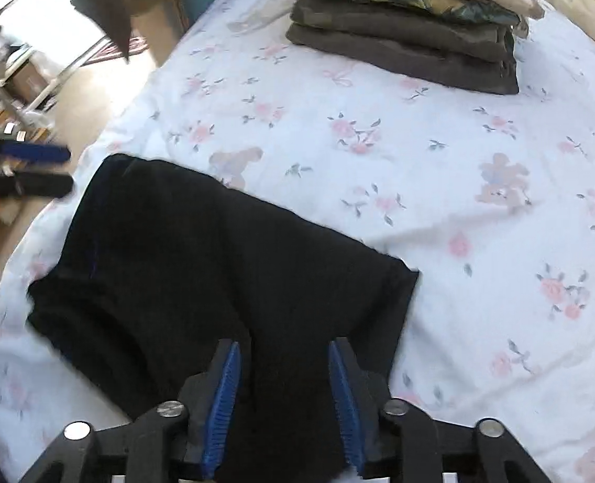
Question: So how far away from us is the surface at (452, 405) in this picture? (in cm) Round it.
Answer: About 16 centimetres

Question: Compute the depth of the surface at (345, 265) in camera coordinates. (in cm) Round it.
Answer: About 20 centimetres

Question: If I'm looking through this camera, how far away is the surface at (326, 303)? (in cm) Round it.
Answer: About 19 centimetres

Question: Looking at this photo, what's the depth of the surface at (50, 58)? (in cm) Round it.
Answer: About 146 centimetres

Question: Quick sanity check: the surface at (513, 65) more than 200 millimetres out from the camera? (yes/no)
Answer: Yes

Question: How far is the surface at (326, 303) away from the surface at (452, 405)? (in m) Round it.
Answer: About 0.10 metres

